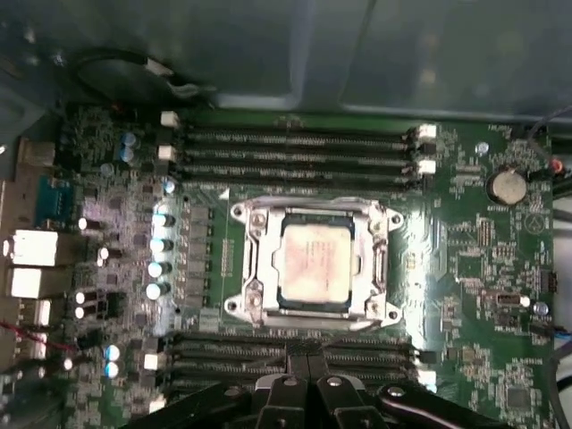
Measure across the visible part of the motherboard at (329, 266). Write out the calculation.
Physical span ≈ 28.4 cm
Endpoints: (75, 267), (551, 266)
Span in the image = √((551 − 75)² + (267 − 266)²) = 476 px
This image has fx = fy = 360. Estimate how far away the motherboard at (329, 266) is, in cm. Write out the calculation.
Depth = focal length × physical span ÷ span in the image = 360 × 28.4 ÷ 476 = 21.5 cm
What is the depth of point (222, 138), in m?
0.214
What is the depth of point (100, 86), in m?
0.189
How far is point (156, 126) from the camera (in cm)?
21.7
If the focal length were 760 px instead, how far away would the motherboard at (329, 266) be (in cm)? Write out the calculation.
Depth = focal length × physical span ÷ span in the image = 760 × 28.4 ÷ 476 = 45.3 cm
